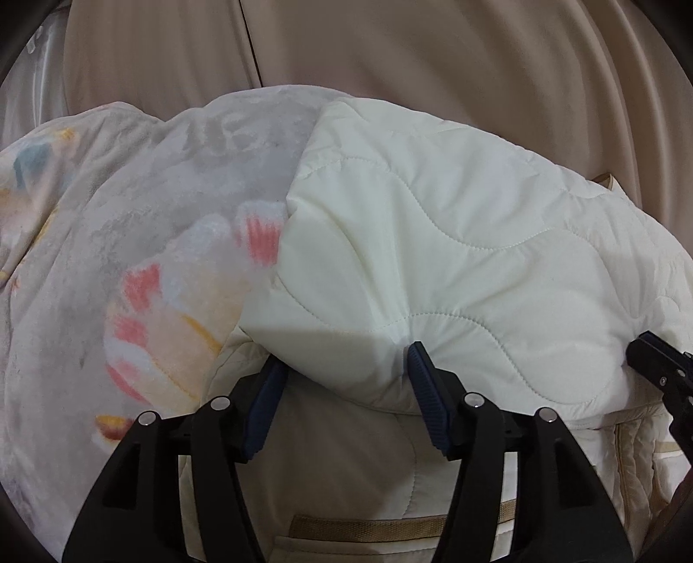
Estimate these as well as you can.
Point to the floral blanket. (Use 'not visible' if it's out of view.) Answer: (x=130, y=243)
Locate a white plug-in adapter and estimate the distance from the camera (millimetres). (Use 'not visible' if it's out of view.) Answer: not visible
